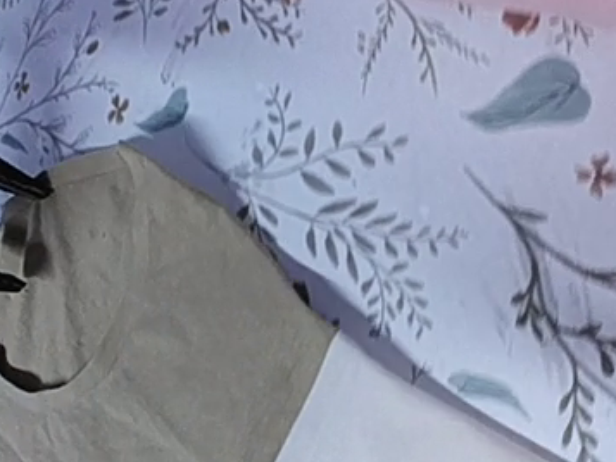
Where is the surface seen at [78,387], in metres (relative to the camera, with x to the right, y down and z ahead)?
(-0.097, 0.064, 0.228)

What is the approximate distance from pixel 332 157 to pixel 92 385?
0.446 ft

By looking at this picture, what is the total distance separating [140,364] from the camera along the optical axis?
0.210 meters

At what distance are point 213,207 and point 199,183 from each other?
11 mm

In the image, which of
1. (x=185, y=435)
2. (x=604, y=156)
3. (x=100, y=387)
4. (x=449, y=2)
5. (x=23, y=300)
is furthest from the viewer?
(x=23, y=300)

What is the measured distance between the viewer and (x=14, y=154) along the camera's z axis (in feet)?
0.872

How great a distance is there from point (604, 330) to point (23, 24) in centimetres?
29.7

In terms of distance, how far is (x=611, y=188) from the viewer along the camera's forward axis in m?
0.134

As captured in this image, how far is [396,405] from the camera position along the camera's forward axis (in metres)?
0.160

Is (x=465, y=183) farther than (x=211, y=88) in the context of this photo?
No

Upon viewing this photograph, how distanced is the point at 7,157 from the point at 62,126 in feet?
0.161

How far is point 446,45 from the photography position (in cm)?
15.8

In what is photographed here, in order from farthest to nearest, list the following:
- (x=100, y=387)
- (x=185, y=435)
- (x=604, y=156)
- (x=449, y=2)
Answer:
(x=100, y=387), (x=185, y=435), (x=449, y=2), (x=604, y=156)

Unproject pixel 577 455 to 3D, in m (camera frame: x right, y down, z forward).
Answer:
(0.069, 0.058, 0.133)

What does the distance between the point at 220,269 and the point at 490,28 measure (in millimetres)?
113

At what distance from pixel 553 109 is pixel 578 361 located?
6.6 centimetres

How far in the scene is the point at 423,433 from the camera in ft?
0.509

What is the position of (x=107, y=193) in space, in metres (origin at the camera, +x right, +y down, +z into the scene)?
(-0.079, -0.015, 0.224)

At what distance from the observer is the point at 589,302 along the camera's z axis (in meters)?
0.135

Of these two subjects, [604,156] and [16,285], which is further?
[16,285]

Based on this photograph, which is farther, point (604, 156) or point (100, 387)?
point (100, 387)

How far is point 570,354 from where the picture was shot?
0.137 metres

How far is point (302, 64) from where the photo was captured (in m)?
0.182
